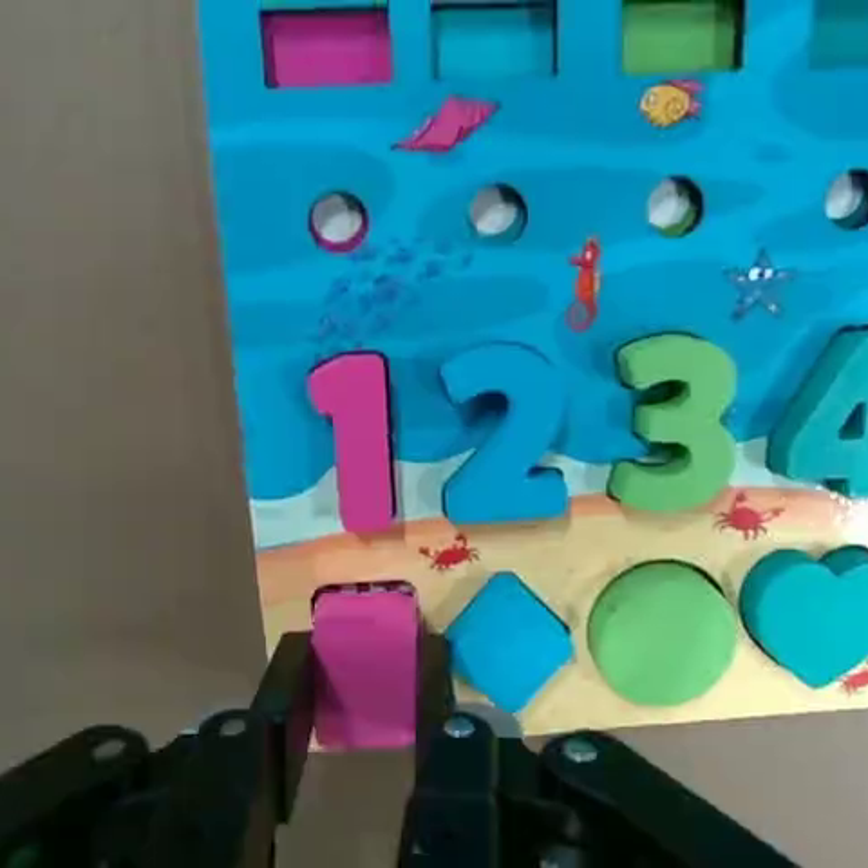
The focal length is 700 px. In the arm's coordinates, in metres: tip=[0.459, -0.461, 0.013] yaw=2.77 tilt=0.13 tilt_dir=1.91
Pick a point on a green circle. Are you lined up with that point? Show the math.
Green circle: at (659, 630)
Spot straight below the gripper: (367, 671)
Gap right in the image ≈ 0.069 m
Gap up in the image ≈ 0.004 m
Image right, in the arm's axes = (cos(yaw), sin(yaw)) = (cos(2.77), sin(2.77)) = (-0.932, 0.363)
Image up, in the arm's axes = (-sin(yaw), cos(yaw)) = (-0.363, -0.932)
Move = gap right · image right + gap up · image up = 0.069 · (-0.932, 0.363) + 0.004 · (-0.363, -0.932) = (-0.066, 0.021) m
Goal = tip + move = (0.459, -0.461) + (-0.066, 0.021) = (0.393, -0.440) m
Length of the move = √((-0.066)² + 0.021²) = 0.069 m
Lined up (within 0.02 m)? 0.069 ≥ 0.02, so no
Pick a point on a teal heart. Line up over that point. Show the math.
Teal heart: at (818, 613)
Spot straight below the gripper: (367, 671)
Gap right in the image ≈ 0.108 m
Gap up in the image ≈ 0.007 m
Image right, in the arm's axes = (cos(yaw), sin(yaw)) = (cos(2.77), sin(2.77)) = (-0.932, 0.363)
Image up, in the arm's axes = (-sin(yaw), cos(yaw)) = (-0.363, -0.932)
Move = gap right · image right + gap up · image up = 0.108 · (-0.932, 0.363) + 0.007 · (-0.363, -0.932) = (-0.103, 0.033) m
Goal = tip + move = (0.459, -0.461) + (-0.103, 0.033) = (0.356, -0.428) m
Length of the move = √((-0.103)² + 0.033²) = 0.108 m
Already lined up (within 0.02 m)? 0.108 ≥ 0.02, so no
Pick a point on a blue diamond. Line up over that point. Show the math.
Blue diamond: at (509, 637)
Spot straight below the gripper: (367, 671)
Gap right in the image ≈ 0.033 m
Gap up in the image ≈ 0.003 m
Image right, in the arm's axes = (cos(yaw), sin(yaw)) = (cos(2.77), sin(2.77)) = (-0.932, 0.363)
Image up, in the arm's axes = (-sin(yaw), cos(yaw)) = (-0.363, -0.932)
Move = gap right · image right + gap up · image up = 0.033 · (-0.932, 0.363) + 0.003 · (-0.363, -0.932) = (-0.032, 0.009) m
Goal = tip + move = (0.459, -0.461) + (-0.032, 0.009) = (0.427, -0.452) m
Length of the move = √((-0.032)² + 0.009²) = 0.033 m
Already lined up (within 0.02 m)? 0.033 ≥ 0.02, so no
